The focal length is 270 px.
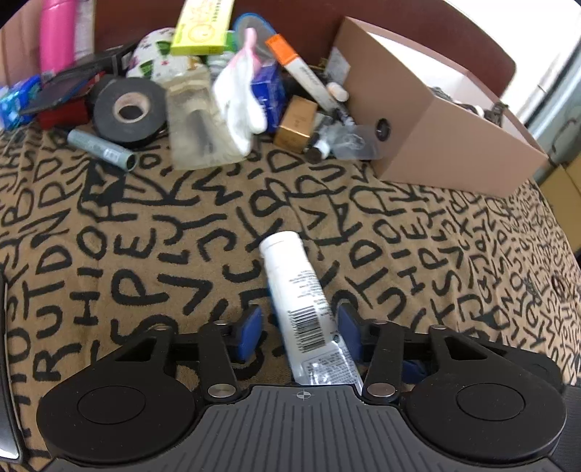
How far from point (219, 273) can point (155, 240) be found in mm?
53

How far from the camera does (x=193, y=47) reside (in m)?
0.235

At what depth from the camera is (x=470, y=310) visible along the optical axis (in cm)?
21.7

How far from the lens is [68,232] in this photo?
14.8 cm

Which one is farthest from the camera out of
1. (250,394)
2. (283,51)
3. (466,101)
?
(466,101)

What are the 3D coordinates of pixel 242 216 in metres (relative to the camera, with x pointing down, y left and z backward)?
(-0.023, 0.044, -0.199)

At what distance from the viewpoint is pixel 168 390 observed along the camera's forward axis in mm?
56

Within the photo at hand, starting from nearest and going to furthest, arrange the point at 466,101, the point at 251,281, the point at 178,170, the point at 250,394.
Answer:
the point at 250,394
the point at 251,281
the point at 178,170
the point at 466,101

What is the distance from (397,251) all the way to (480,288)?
11.2 cm

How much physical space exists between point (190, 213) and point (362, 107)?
240mm

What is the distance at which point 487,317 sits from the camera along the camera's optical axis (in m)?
0.219

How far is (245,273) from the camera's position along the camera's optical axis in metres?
0.176

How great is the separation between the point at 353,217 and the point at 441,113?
5.09 inches

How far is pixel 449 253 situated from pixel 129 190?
0.988 feet

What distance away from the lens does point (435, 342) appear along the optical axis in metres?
0.082

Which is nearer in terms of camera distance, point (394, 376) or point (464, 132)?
point (394, 376)

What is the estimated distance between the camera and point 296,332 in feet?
0.469

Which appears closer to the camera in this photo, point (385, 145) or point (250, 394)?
point (250, 394)

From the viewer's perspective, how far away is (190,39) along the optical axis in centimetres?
23.2

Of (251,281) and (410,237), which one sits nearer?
(251,281)

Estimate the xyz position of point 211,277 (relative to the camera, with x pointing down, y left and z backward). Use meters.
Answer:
(0.019, 0.058, -0.167)

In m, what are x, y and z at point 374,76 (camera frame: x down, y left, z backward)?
(-0.199, -0.085, -0.263)

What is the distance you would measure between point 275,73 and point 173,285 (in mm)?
226
